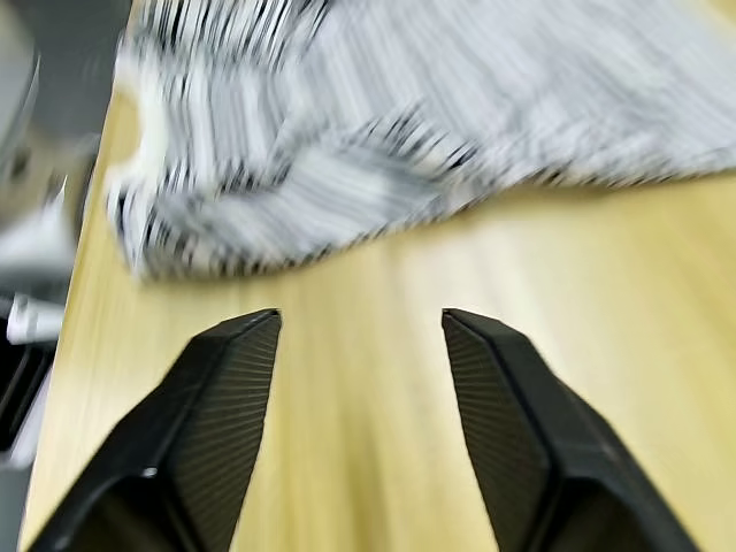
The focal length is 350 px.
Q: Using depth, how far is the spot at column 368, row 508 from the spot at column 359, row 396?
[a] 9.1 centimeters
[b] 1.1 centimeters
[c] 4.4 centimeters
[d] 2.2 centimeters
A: [c]
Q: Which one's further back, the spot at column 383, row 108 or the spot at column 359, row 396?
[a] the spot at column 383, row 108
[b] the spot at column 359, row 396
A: [a]
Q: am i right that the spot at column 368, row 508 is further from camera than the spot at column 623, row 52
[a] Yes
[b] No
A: [b]
